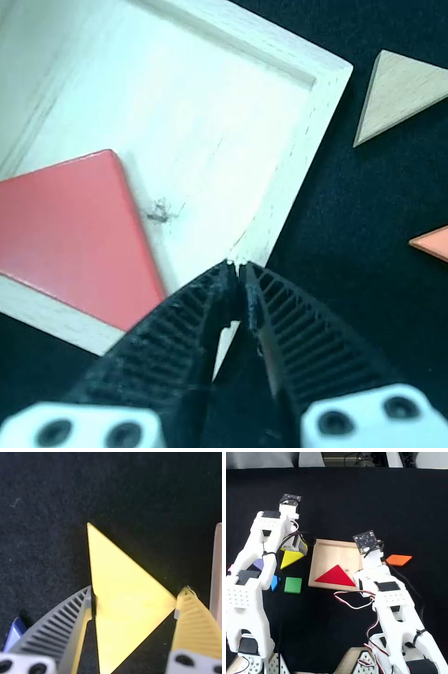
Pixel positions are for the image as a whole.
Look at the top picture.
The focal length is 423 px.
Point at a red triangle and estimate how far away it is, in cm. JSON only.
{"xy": [62, 233], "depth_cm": 14.4}
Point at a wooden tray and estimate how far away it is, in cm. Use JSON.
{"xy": [299, 158], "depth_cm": 15.2}
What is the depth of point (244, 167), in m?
0.152
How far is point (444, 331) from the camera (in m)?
0.154
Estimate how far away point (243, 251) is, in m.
0.149
